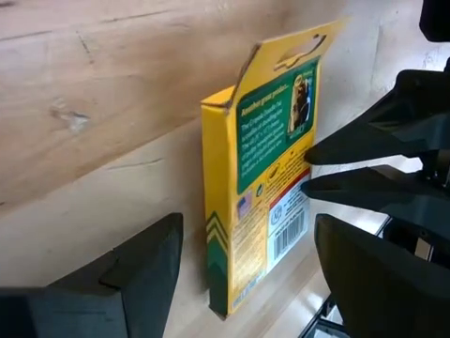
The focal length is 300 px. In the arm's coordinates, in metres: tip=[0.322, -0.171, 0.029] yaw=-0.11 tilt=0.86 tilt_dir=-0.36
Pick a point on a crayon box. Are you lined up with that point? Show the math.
Crayon box: pixel (267, 174)
Spot straight below the gripper: (240, 220)
Gap right in the image ≈ 0.018 m
Gap up in the image ≈ 0.011 m
Image right, in the arm's axes = (cos(yaw), sin(yaw)) = (cos(-0.11), sin(-0.11)) = (0.994, -0.110)
Image up, in the arm's axes = (-sin(yaw), cos(yaw)) = (0.110, 0.994)
Move = gap right × image right + gap up × image up = 0.018 × (0.994, -0.110) + 0.011 × (0.110, 0.994) = (0.019, 0.009) m
Target = tip + move = (0.322, -0.171) + (0.019, 0.009) = (0.341, -0.162) m
Distance to move = √(0.019² + 0.009²) = 0.021 m
Lined up (within 0.02 m)? 0.021 ≥ 0.02, so no
